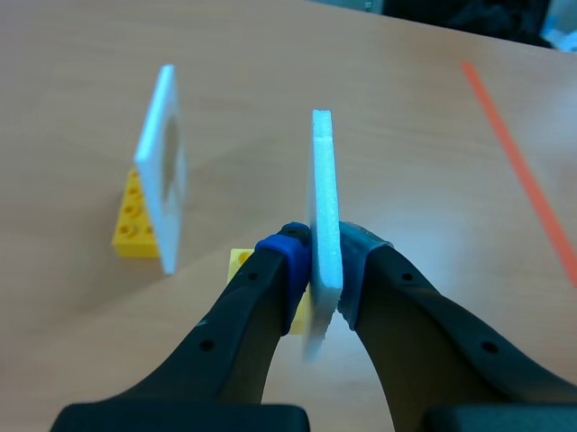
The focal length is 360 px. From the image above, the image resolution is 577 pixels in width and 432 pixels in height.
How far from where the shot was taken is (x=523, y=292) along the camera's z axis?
271 millimetres

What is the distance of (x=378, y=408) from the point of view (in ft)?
0.688

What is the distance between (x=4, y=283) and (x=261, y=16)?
1.251 feet

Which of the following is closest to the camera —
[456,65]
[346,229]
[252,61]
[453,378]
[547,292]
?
[453,378]

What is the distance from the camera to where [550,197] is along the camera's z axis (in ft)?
1.101

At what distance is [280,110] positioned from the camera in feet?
1.107

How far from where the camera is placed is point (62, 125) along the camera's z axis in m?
0.286

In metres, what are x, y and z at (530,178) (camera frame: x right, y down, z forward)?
(0.235, -0.044, 0.346)

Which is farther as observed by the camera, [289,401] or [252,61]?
[252,61]

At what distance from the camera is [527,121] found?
398 mm

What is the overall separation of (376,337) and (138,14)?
433 mm

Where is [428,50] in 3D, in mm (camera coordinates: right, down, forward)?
(174, -219, 445)

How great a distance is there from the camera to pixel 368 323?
0.101 m

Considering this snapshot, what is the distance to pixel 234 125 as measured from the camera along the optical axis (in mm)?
317

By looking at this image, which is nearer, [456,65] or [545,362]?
[545,362]

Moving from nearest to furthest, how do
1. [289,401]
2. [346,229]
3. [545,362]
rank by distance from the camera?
[346,229]
[289,401]
[545,362]

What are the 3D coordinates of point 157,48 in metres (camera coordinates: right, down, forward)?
(-0.137, -0.179, 0.359)

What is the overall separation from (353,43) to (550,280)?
32.8 centimetres

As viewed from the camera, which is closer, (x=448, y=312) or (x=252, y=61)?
(x=448, y=312)

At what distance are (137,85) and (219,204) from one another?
0.153 meters

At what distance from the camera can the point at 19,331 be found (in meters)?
0.200

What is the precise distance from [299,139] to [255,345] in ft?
0.865

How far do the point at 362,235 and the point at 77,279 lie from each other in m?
0.196
